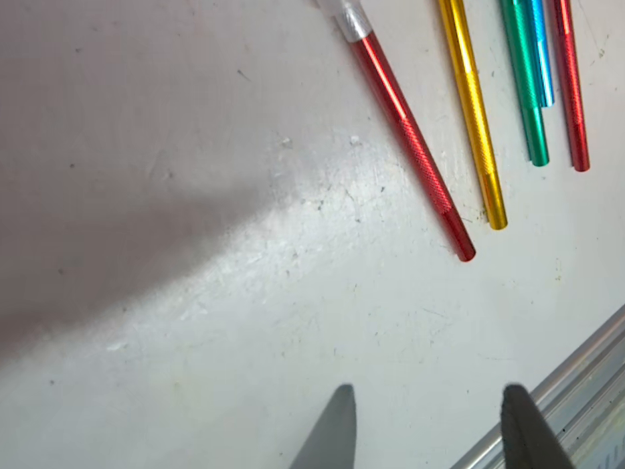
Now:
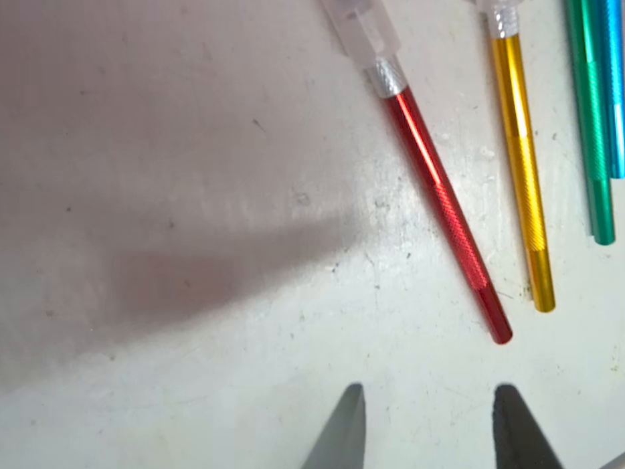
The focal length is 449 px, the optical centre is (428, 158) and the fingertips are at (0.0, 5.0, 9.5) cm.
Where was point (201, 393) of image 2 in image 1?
[210, 336]
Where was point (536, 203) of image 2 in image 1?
[484, 133]
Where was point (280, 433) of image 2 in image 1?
[284, 367]
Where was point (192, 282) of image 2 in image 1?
[193, 228]
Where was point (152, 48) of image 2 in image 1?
[140, 5]
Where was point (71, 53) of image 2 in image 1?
[65, 13]
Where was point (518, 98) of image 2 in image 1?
[462, 39]
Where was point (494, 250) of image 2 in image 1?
[452, 179]
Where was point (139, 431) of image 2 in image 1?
[155, 380]
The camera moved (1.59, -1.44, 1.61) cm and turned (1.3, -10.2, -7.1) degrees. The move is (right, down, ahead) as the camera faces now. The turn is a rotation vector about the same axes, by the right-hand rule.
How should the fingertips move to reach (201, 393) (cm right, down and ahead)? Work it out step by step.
Match in image 1: (210, 336)
Lens distortion: small
With the camera's turn undone = (210, 336) rotated by (-1.3, 10.2, 7.1) degrees = (281, 313)
Shift in x = 281 - 201 = 80 px
Pixels from centre = 281 - 428 = -147 px
Depth = (focal length * move right - pixels from centre * move ahead) / shift = (449 * 1.59 - (-147) * 1.61) / 80 = (713.91 - (-236.67)) / 80 = 950.58 / 80 = 11.9 cm
Right of the camera ~ -6.0 cm
Down from the camera ~ 5.8 cm
From the fingertips = (right, down, depth) - fingertips = (-6.0, 5.8, 11.9) - (0.0, 5.0, 9.5) = (-6.0, 0.8, 2.4) cm
Between the fingers? no
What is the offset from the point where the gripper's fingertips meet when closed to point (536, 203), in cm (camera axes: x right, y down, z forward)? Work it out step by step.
Match in image 1: (484, 133)
Lens distortion: small
With the camera's turn undone = (484, 133) rotated by (-1.3, 10.2, 7.1) degrees = (570, 155)
Shift in y = 155 - 203 = -48 px
Pixels from centre = 155 - 158 = -3 px
Depth = (focal length * move down - pixels from centre * move ahead) / shift = (449 * (-1.44) - (-3) * 1.61) / (-48) = (-646.56 - (-4.83)) / (-48) = -641.73 / (-48) = 13.4 cm
Right of the camera = (x - centre x) * depth / focal length = (536 - 428) * 13.4 / 449 = 3.2 cm
Down from the camera = (y - centre y) * depth / focal length = (203 - 158) * 13.4 / 449 = 1.3 cm
From the fingertips = (right, down, depth) - fingertips = (3.2, 1.3, 13.4) - (0.0, 5.0, 9.5) = (3.2, -3.7, 3.9) cm
Between the fingers? no
